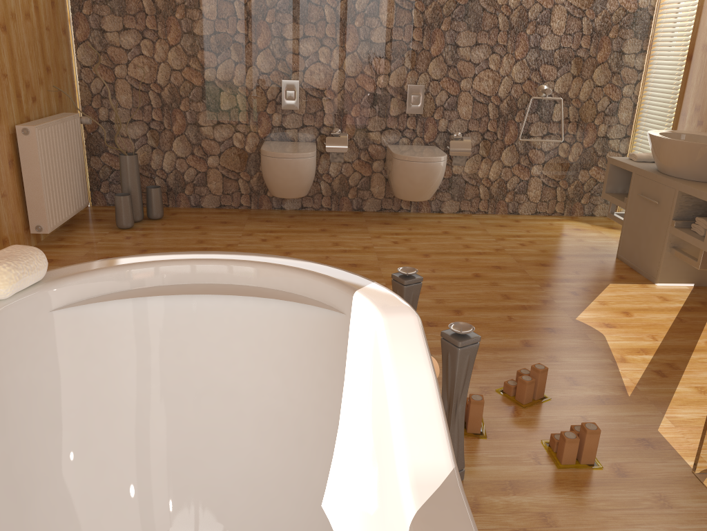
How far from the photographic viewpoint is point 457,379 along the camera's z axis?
1630 millimetres

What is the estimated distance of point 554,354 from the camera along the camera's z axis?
2535 mm

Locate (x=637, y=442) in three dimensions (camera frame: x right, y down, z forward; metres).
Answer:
(0.92, 0.57, 1.98)

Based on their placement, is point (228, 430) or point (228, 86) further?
point (228, 86)

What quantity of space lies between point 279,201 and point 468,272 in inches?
66.6

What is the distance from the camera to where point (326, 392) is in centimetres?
135

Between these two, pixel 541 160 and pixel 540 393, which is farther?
pixel 541 160

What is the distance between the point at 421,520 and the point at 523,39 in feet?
13.5

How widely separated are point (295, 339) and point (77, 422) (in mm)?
495

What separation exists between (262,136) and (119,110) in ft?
3.27

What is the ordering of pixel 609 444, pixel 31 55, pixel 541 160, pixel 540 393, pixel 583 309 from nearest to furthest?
pixel 609 444 → pixel 540 393 → pixel 583 309 → pixel 31 55 → pixel 541 160

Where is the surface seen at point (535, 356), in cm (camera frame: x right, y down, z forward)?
(75, 37, 251)

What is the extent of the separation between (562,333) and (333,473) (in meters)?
1.71

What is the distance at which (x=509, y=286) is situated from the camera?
3256 mm

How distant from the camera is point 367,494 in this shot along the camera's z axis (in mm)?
1132

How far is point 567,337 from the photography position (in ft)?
8.83

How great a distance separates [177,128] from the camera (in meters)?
4.30

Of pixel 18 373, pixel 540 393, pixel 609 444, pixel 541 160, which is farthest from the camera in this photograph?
pixel 541 160

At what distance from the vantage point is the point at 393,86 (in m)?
4.31

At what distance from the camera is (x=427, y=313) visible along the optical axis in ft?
9.44

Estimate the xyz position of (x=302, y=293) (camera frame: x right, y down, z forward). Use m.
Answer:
(-0.11, 0.06, 1.36)

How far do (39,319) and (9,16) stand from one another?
274cm
